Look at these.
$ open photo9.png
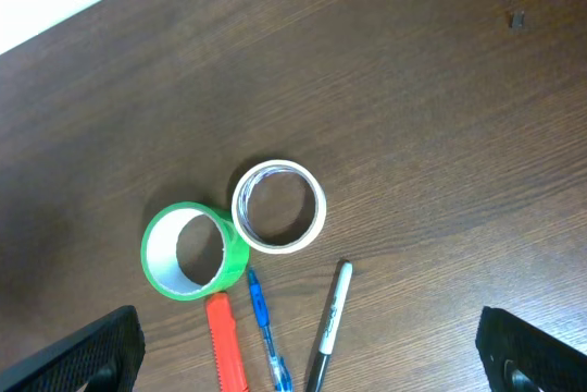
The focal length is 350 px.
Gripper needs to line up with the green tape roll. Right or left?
left
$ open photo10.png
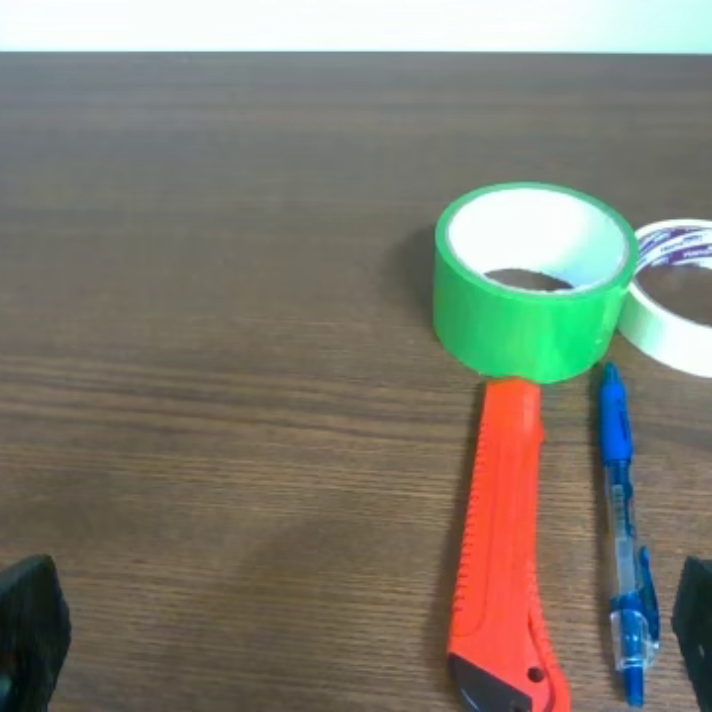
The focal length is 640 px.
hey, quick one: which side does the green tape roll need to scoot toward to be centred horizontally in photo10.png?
left
